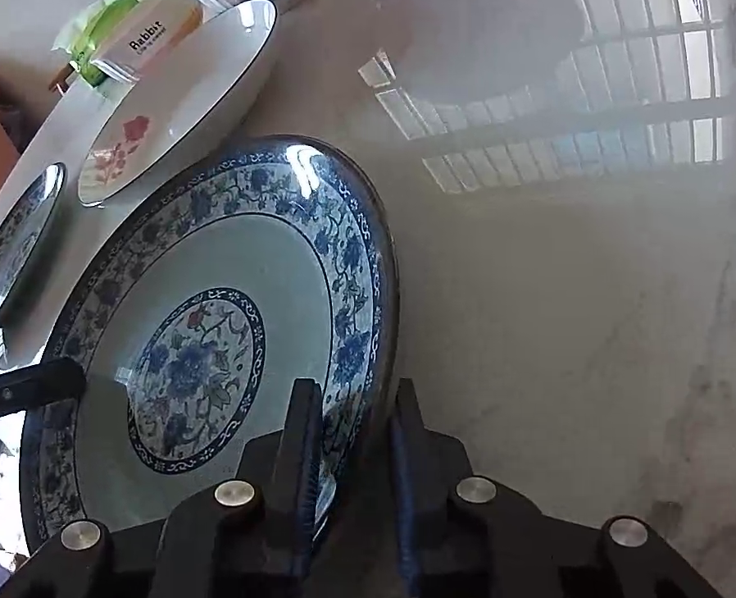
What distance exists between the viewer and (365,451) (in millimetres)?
105

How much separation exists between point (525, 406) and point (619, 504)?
31 millimetres

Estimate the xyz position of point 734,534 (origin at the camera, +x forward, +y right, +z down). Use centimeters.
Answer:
(7.0, 7.1, 4.6)

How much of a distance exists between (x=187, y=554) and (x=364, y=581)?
0.06 metres

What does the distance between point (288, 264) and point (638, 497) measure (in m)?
0.12

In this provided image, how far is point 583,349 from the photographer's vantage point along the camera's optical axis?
10.7cm

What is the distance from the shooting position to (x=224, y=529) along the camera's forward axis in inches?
2.83

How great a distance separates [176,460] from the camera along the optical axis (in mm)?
158

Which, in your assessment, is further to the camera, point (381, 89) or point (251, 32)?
point (251, 32)

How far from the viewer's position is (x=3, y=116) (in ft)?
5.96

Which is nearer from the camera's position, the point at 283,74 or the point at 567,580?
the point at 567,580

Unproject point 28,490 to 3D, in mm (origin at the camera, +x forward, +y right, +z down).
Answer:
(159, -135, 80)

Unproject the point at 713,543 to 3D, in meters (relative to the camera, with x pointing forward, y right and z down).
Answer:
(0.072, 0.067, 0.048)

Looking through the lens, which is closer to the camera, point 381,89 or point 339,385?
point 339,385

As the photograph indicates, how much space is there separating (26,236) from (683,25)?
0.48 m

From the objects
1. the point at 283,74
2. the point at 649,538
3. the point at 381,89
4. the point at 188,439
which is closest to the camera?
the point at 649,538

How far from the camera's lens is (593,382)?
10.2 cm

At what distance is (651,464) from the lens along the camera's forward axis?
0.09 meters

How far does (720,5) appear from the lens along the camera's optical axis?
125 mm

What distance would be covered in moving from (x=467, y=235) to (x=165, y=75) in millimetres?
280

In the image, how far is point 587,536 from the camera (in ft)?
0.23

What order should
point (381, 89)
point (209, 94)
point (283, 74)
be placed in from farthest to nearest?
point (209, 94) → point (283, 74) → point (381, 89)

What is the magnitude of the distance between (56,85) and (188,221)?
1.68 meters
